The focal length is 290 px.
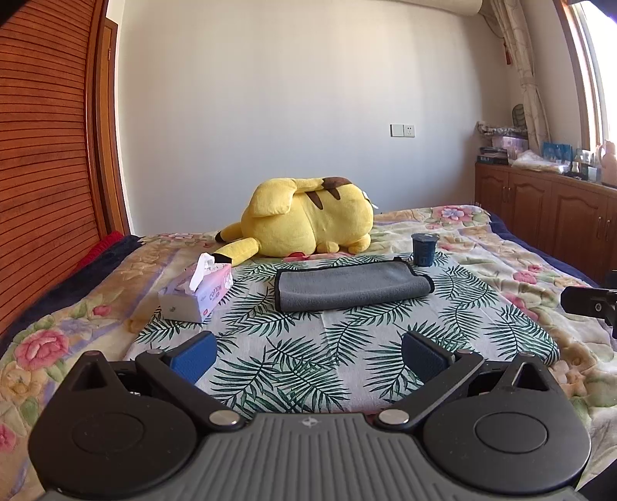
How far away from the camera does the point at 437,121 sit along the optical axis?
1.59 meters

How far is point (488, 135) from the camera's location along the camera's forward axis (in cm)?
153.7

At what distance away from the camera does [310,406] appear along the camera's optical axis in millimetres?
275

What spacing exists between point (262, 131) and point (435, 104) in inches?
44.96

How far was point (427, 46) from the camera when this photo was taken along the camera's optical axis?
138.4cm

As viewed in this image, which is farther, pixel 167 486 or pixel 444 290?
pixel 444 290

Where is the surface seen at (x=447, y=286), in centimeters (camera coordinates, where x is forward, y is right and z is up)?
(52.2, 26.9, -4.0)

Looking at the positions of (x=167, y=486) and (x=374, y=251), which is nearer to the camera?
(x=167, y=486)

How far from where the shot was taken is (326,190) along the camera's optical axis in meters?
0.79

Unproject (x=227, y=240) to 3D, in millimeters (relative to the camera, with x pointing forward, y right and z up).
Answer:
(917, -274, 85)

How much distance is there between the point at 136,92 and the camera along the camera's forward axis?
4.506ft

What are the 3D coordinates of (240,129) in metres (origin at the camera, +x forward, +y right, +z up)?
(1.560, -0.425, 0.829)

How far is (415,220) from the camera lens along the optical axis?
102.9 cm

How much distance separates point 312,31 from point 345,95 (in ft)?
1.64

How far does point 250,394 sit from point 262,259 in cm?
48.9

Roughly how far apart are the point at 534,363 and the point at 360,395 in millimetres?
240

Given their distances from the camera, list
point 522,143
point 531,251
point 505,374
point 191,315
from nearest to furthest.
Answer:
point 505,374 → point 191,315 → point 531,251 → point 522,143

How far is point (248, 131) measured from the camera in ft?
5.15

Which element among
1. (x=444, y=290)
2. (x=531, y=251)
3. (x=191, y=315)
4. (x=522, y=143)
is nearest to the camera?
(x=191, y=315)

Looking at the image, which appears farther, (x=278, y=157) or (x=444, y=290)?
(x=278, y=157)

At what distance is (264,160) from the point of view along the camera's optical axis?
1.64 metres

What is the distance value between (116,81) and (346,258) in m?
1.96

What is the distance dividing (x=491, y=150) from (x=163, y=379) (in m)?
2.07
